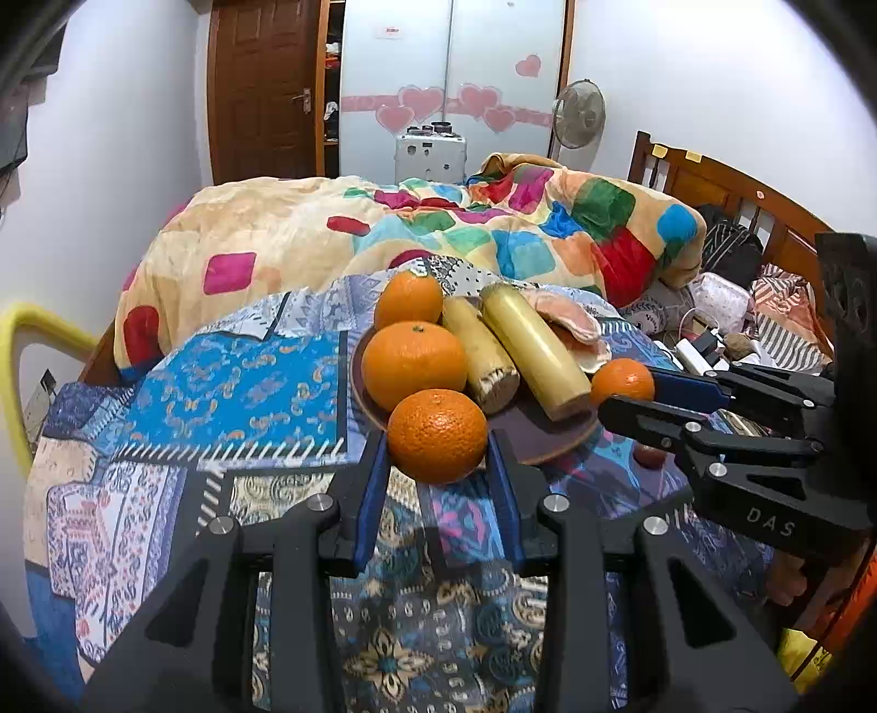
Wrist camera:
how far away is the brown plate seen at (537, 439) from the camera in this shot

0.203 meters.

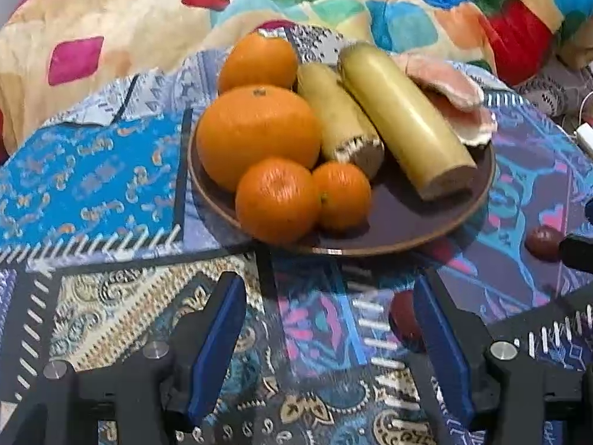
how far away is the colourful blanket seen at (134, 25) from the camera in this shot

0.440 meters.

